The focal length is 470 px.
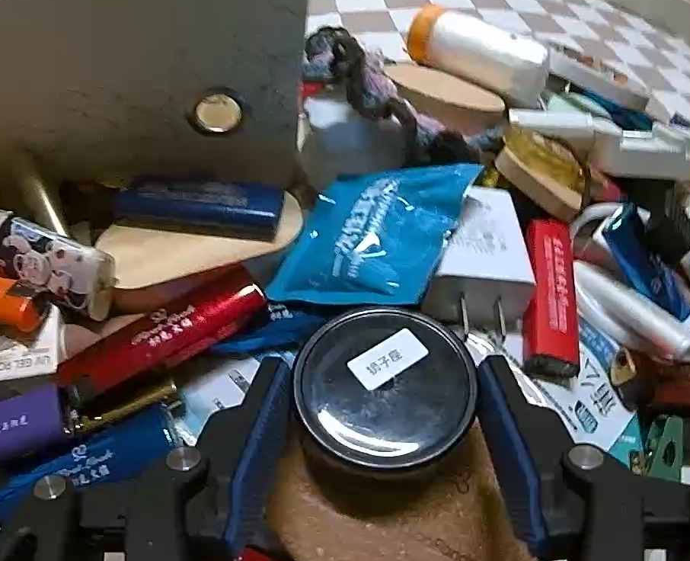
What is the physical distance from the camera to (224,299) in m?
0.157

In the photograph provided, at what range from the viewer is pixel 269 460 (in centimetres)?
9.3

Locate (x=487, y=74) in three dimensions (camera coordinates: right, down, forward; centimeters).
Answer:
(7.8, -11.5, 23.5)

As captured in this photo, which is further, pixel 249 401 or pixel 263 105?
pixel 263 105

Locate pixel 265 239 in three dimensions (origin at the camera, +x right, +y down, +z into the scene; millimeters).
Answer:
(-30, -15, 175)

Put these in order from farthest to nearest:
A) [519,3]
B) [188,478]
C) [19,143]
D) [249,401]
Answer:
1. [519,3]
2. [19,143]
3. [249,401]
4. [188,478]

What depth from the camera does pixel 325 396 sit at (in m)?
0.110

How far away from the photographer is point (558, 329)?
0.143 metres

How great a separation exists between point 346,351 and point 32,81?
156mm

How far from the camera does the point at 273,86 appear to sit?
0.171m

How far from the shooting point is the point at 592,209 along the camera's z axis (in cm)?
19.8

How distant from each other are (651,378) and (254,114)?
18.6 centimetres

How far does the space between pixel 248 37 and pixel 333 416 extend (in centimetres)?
13.0

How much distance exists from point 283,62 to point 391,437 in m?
0.135

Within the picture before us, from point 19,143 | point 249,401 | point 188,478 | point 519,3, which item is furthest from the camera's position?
point 519,3

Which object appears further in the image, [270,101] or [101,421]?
[270,101]

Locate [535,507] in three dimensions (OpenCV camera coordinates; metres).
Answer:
(0.031, 0.039, 0.067)

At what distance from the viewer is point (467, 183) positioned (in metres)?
0.151

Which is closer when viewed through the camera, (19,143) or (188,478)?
(188,478)

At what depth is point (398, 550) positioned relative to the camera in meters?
0.111

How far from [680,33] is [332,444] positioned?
0.568m

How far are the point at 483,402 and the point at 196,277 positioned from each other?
4.31 inches

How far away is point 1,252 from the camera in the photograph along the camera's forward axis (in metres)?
0.157
